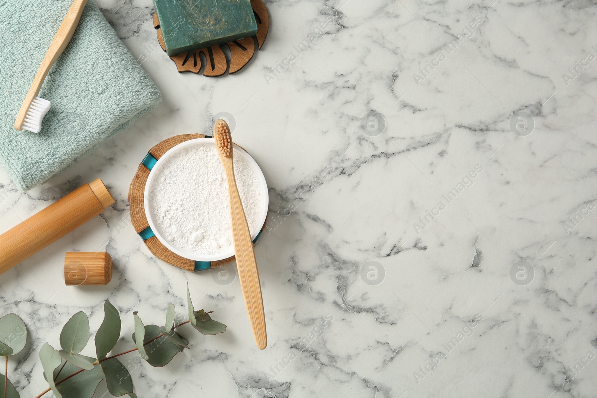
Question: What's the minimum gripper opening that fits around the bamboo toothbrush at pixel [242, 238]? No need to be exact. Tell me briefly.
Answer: Roughly 13 millimetres.

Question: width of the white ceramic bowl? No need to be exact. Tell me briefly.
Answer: Best guess: 101 millimetres.

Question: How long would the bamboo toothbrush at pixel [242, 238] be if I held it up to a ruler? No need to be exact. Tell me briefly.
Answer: 182 millimetres, roughly.

